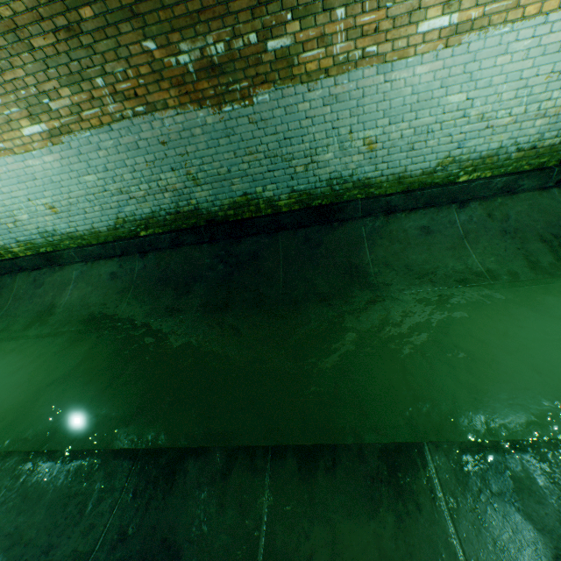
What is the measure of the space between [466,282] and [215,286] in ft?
10.9

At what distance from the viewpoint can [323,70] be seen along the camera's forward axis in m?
3.18

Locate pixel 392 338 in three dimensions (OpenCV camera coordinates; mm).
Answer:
(1238, 646, 3107)

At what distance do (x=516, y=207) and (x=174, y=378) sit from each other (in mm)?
4942

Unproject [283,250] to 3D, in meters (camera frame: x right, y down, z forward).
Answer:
(0.05, -0.46, 4.29)

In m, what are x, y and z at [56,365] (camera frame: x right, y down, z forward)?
(-3.12, 1.18, 3.91)

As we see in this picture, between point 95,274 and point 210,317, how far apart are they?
2535 mm

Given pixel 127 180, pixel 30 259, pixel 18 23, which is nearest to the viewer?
pixel 18 23

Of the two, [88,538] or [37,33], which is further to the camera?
[37,33]

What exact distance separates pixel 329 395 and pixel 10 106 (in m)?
5.20

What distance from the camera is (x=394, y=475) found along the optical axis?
2.08 m

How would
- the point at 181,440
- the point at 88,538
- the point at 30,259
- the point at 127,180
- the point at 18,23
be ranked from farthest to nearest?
the point at 30,259 → the point at 127,180 → the point at 18,23 → the point at 181,440 → the point at 88,538

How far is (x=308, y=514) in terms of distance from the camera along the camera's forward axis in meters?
2.00

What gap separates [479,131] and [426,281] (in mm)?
2011

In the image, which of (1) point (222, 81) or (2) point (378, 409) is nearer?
(2) point (378, 409)

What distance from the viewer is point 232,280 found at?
13.8 ft

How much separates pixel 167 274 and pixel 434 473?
164 inches

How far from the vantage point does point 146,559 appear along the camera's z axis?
1.96 m

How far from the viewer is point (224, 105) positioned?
3463mm

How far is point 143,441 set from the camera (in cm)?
283

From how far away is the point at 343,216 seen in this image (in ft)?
14.0

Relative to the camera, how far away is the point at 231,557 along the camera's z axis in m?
1.88

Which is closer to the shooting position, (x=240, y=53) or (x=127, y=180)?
(x=240, y=53)
